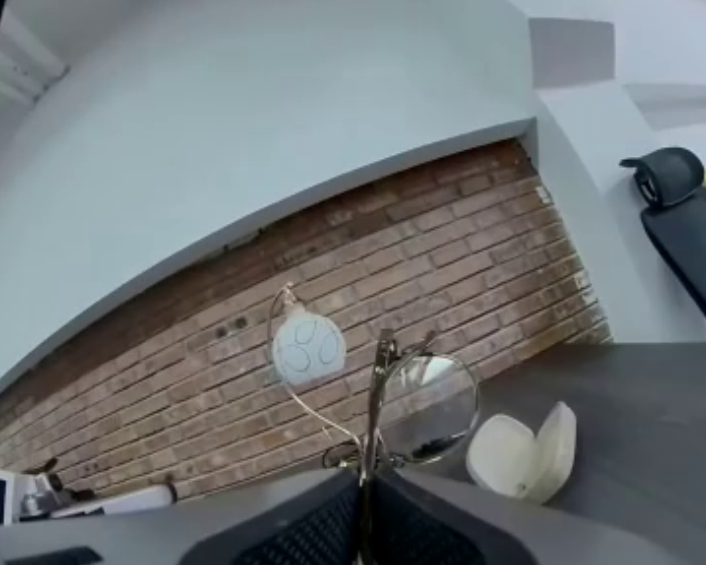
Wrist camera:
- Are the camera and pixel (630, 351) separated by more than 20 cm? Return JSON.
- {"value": true}
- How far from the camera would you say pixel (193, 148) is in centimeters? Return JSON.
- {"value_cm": 84.0}
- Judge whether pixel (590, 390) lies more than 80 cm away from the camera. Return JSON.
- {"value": false}
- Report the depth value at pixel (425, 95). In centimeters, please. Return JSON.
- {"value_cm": 82.3}
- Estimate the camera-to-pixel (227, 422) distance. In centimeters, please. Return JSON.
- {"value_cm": 80.2}
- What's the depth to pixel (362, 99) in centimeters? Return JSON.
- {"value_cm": 83.2}
